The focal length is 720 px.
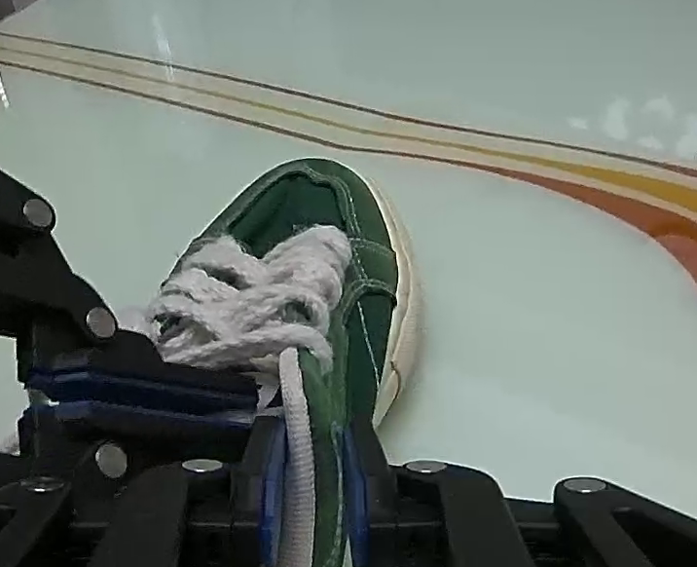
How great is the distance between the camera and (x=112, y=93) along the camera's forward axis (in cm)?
49.6

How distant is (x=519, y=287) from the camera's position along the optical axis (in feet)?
1.096

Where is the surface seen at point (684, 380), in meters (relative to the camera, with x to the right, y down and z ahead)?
(0.146, 0.042, 0.289)

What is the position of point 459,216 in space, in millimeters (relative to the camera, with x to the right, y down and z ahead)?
(58, -34, 373)

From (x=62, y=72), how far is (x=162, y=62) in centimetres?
8.6

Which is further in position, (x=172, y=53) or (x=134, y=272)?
(x=172, y=53)

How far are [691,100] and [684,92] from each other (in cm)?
1.1

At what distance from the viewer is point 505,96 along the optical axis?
45.0 centimetres

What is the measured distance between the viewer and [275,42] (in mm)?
526

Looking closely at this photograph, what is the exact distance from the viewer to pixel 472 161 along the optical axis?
40.5cm

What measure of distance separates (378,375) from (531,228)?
0.146m

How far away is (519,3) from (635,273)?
12.26 inches

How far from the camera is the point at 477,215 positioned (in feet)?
1.220

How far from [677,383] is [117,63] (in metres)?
0.455

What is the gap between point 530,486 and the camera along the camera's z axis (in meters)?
0.262

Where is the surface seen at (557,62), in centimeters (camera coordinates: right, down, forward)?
(14.8, -15.4, 48.0)

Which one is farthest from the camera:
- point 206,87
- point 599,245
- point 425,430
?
point 206,87

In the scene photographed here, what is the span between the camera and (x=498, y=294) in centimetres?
33.2

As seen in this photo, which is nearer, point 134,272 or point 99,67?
point 134,272

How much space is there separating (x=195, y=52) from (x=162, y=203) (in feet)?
0.605

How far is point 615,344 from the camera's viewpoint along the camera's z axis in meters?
0.306

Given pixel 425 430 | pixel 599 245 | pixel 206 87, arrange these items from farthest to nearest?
pixel 206 87 → pixel 599 245 → pixel 425 430

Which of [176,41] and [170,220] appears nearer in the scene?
[170,220]
